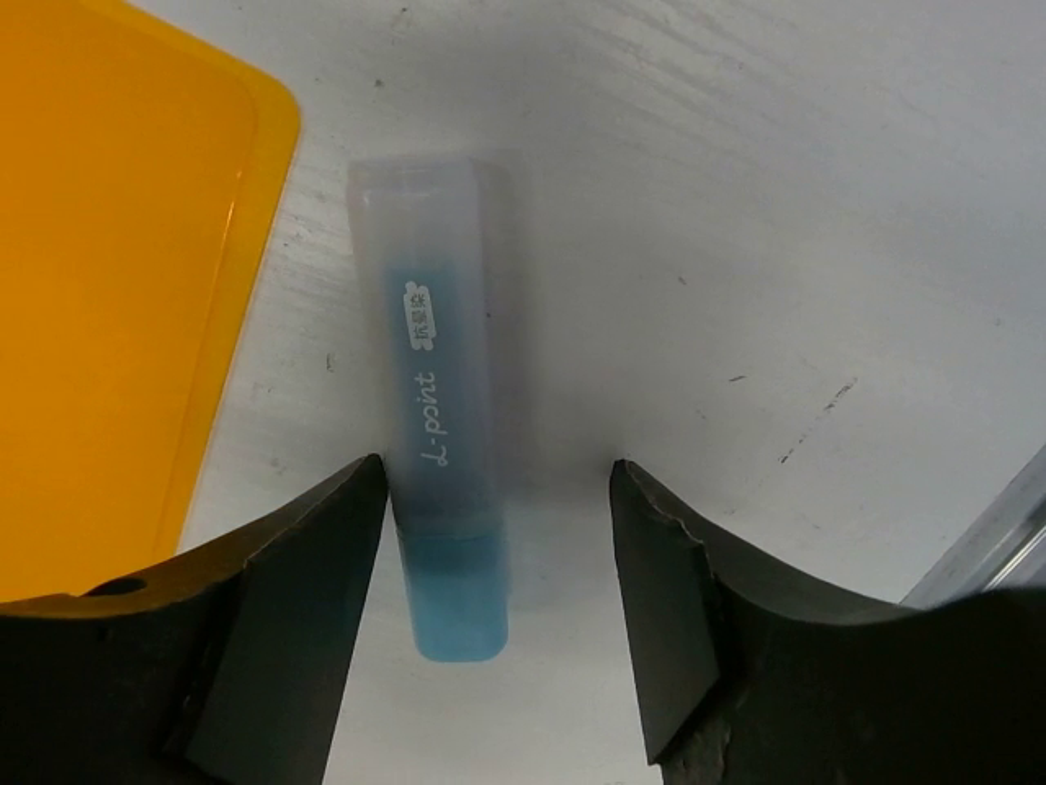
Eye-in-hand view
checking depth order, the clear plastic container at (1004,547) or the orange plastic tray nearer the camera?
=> The orange plastic tray.
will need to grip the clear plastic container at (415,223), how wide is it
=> 22 mm.
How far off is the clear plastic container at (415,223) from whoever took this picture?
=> 119 mm.
